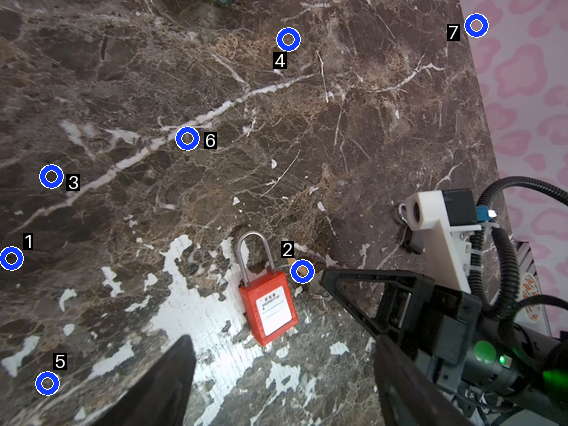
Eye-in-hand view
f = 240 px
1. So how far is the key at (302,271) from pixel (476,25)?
approx. 63.9 cm
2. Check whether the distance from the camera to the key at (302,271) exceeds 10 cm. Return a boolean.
true
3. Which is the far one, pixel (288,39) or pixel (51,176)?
pixel (288,39)
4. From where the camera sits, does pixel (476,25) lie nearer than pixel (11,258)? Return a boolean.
false
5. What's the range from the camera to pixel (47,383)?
approx. 14.4 cm
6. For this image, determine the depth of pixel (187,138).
approx. 19.4 cm
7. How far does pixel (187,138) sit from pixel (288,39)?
approx. 15.3 cm
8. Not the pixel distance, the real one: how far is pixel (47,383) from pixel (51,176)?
approx. 12.0 cm
